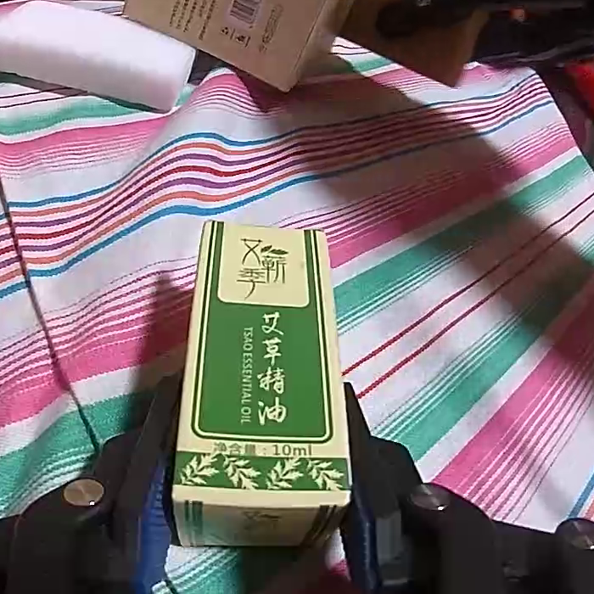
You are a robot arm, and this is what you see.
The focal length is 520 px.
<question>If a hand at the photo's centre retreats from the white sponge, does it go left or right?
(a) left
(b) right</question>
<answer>(b)</answer>
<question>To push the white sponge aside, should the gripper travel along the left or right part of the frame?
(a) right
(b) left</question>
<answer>(b)</answer>
